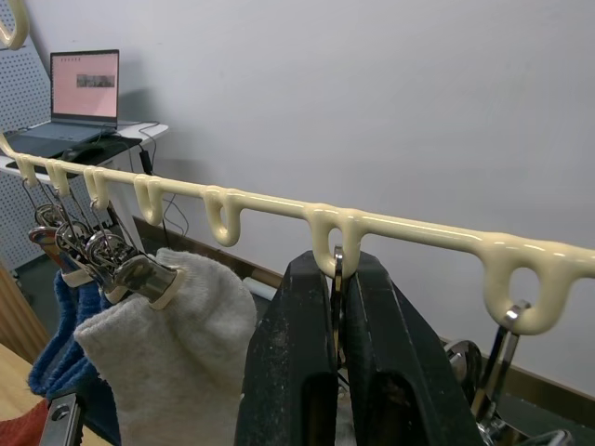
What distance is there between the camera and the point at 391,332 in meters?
0.07

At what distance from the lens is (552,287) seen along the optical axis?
0.07 m

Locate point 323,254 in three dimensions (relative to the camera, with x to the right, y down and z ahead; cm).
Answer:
(0.6, 0.8, 8.5)

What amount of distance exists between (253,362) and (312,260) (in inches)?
1.17

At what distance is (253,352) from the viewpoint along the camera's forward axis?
0.211 feet

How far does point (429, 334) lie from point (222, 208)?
63 mm

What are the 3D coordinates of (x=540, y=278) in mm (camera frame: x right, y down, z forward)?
(48, 11, 71)

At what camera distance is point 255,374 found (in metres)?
0.06

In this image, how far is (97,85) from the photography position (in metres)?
1.04

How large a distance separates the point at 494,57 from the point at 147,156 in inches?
32.84

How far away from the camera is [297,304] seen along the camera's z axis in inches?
2.77

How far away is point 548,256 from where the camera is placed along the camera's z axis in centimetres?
6.9

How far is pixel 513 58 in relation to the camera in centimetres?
63.6

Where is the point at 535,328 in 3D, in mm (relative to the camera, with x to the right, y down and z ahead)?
(48, 22, 73)

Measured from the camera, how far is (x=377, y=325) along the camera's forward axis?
0.07 meters

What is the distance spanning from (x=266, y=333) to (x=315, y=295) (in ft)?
0.04
